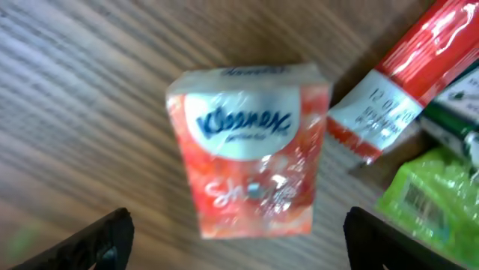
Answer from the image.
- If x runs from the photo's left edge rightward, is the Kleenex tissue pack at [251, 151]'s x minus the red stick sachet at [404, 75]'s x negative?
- Yes.
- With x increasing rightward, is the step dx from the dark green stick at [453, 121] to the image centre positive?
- No.
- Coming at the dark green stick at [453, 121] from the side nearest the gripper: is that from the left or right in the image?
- Left.
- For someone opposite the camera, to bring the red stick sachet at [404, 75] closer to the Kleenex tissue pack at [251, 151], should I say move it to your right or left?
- Right.
